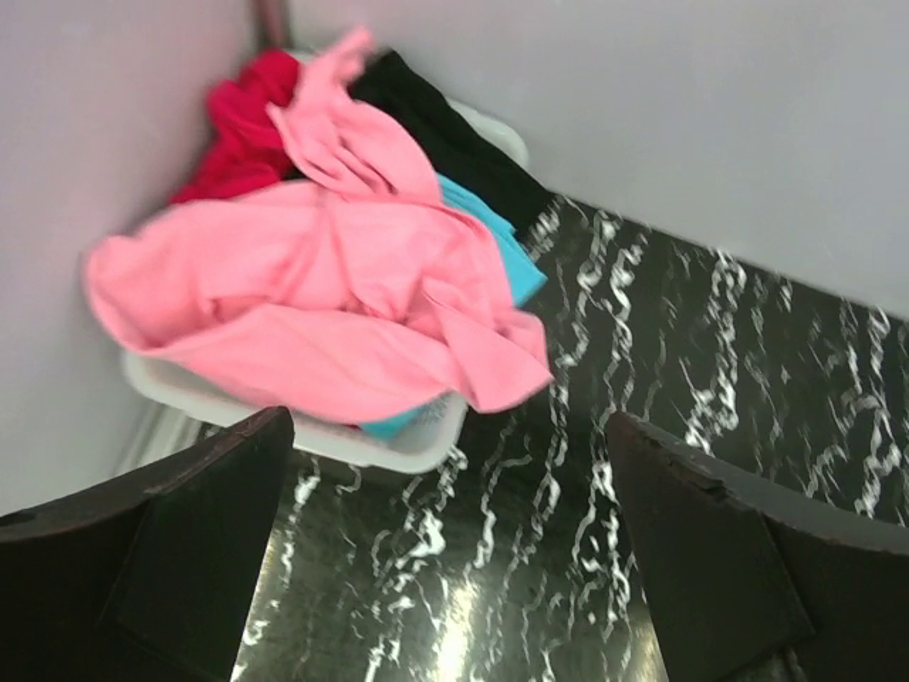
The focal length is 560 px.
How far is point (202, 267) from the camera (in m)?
0.42
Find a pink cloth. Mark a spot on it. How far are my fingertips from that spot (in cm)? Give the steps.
Where the fingertips would meet: at (449, 418), depth ≈ 14.9 cm
Pink cloth: at (345, 299), depth ≈ 44.0 cm
Ahead = object depth − fingertip depth = 44.0 − 14.9 = 29.1 cm
Right of the fingertips ≈ -8.6 cm
Down from the fingertips ≈ -5.7 cm
Straight-line distance = √(ahead² + right² + down²) = √(29.1² + (-8.6)² + (-5.7)²) = 30.9 cm
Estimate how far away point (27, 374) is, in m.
0.34
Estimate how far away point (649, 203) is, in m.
0.63
